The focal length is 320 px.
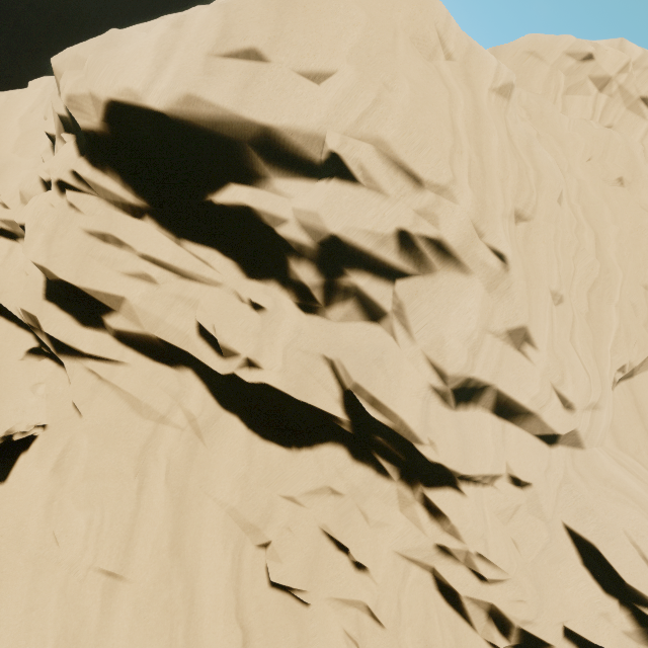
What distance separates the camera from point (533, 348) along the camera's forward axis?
309 inches

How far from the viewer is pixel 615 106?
15383 millimetres

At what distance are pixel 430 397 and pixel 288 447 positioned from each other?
4.12 m

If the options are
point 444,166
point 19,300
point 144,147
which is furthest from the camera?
point 19,300

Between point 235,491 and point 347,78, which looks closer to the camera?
point 347,78

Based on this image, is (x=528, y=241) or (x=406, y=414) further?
(x=528, y=241)

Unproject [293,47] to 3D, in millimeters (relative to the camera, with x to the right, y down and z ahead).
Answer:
(-623, -5582, 6531)

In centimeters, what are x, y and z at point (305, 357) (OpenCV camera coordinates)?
(-45, 81, 774)

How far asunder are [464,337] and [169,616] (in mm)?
9485

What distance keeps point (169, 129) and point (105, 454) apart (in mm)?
8261

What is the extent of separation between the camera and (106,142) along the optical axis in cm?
772

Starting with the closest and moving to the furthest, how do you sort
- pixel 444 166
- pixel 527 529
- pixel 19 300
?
pixel 444 166 < pixel 527 529 < pixel 19 300

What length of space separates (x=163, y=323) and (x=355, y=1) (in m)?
8.73

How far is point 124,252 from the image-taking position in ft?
26.7

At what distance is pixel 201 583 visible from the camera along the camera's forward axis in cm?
818

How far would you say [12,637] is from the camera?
657cm

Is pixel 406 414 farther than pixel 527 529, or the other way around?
pixel 527 529

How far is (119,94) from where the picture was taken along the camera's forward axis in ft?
22.3

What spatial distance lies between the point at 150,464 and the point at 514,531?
374 inches

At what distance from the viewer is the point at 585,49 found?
47.8 feet

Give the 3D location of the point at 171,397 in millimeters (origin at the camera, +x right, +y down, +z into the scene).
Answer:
(-4200, 2023, 8930)

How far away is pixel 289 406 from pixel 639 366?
455 inches

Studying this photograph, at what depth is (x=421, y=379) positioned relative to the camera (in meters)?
7.16
